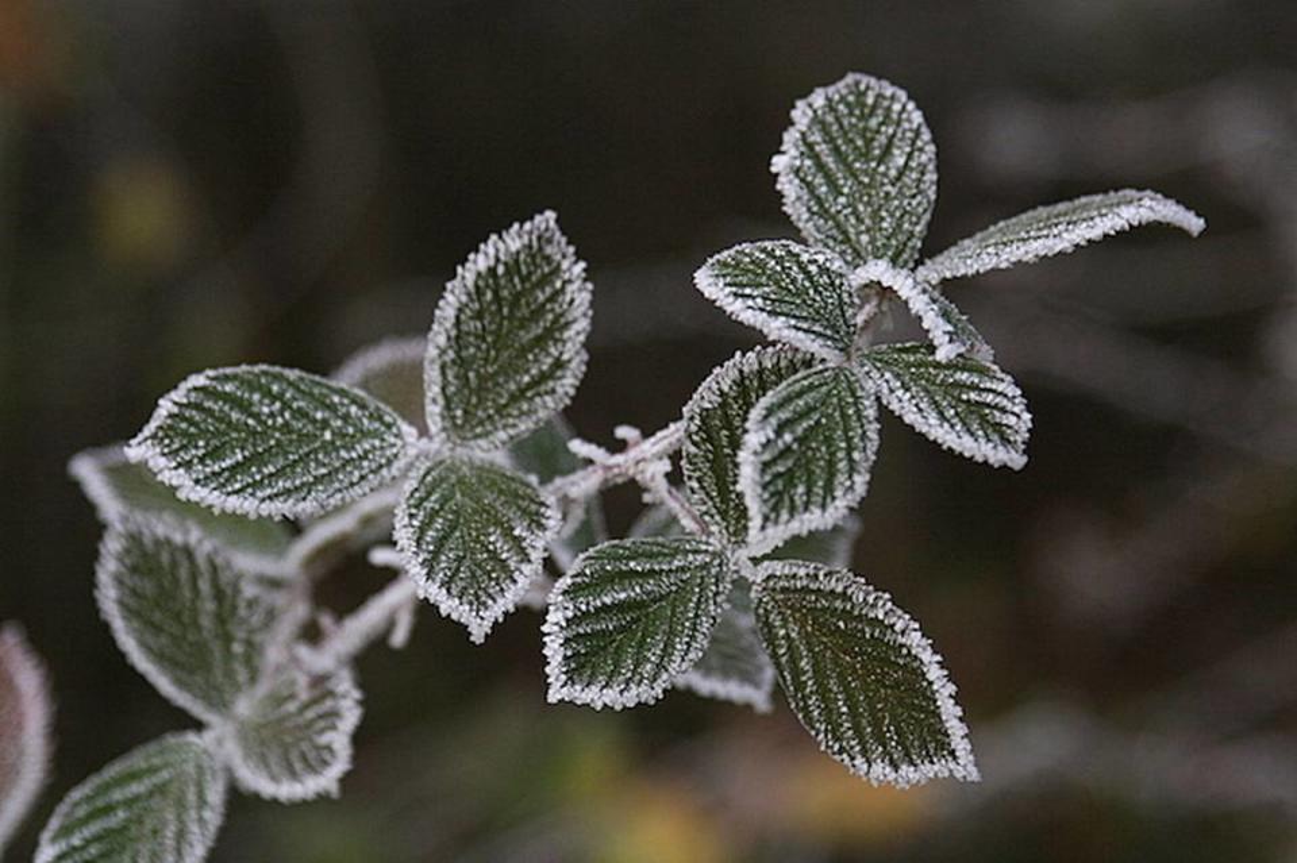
| far object the surface at (451, 511) vs the surface at (156, 558) | surface at (156, 558) |
| lens-to-green leaf at (1057, 232) distance (inches) | 11.8 |
| distance camera to the surface at (851, 477) (inches) | 11.3 |
| camera range to the surface at (561, 343) (inches) | 12.9 |
| direct distance the surface at (851, 477)–the green leaf at (1057, 232) (inches) | 1.8 |
